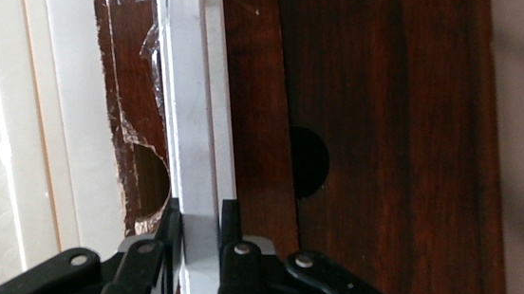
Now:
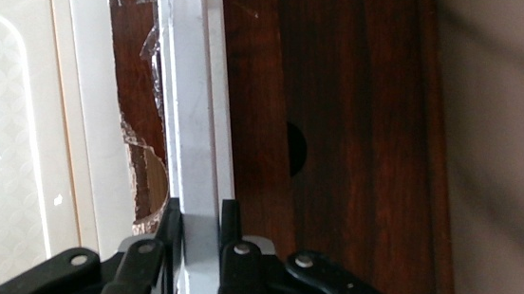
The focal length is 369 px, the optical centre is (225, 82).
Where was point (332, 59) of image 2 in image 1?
[360, 52]
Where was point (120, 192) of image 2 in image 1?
[107, 210]
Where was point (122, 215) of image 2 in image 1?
[111, 238]
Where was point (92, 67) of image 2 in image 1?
[72, 65]
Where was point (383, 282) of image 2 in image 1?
out of view
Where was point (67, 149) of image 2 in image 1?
[46, 161]
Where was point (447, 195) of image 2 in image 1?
[501, 216]
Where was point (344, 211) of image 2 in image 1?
[374, 234]
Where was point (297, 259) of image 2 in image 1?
on the gripper
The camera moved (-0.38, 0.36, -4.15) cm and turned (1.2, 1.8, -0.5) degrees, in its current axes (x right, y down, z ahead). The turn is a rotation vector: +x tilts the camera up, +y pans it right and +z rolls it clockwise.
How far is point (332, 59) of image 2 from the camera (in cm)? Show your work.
Match in image 1: (360, 52)
Lens distortion: small
Without the rotation = (360, 52) rotated by (-1.2, -1.8, 0.5) degrees = (347, 61)
Disparity in x = 347 - 332 = 15 px
Pixels from centre = 347 - 225 = 122 px
Depth = (focal length × move right - pixels from centre × move ahead) / disparity = (369 × (-0.38) - 122 × (-4.15)) / 15 = (-140.22 - (-506.3)) / 15 = 366.08 / 15 = 24.4 cm
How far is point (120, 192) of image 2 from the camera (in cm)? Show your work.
Match in image 1: (107, 210)
Lens distortion: small
Without the rotation = (107, 210) rotated by (-1.2, -1.8, 0.5) degrees = (92, 219)
Disparity in x = 92 - 120 = -28 px
Pixels from centre = 92 - 225 = -133 px
Depth = (focal length × move right - pixels from centre × move ahead) / disparity = (369 × (-0.38) - (-133) × (-4.15)) / (-28) = (-140.22 - 551.95) / (-28) = -692.17 / (-28) = 24.7 cm
